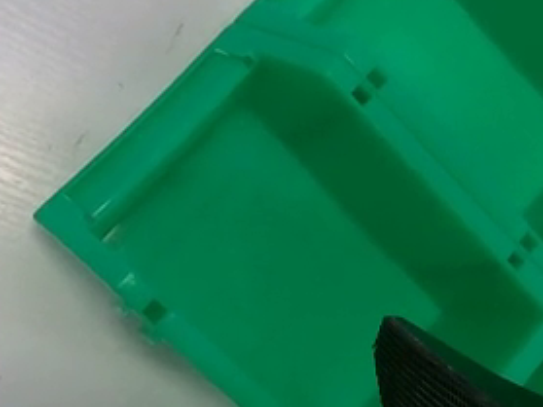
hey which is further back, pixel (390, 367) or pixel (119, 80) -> pixel (119, 80)
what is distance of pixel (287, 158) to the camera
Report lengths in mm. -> 360
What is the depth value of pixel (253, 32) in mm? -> 319
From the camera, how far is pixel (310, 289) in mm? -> 358
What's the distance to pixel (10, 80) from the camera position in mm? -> 324
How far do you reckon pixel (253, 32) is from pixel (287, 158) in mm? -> 66
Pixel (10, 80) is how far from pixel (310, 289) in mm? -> 165
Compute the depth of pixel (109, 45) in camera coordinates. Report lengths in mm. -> 341
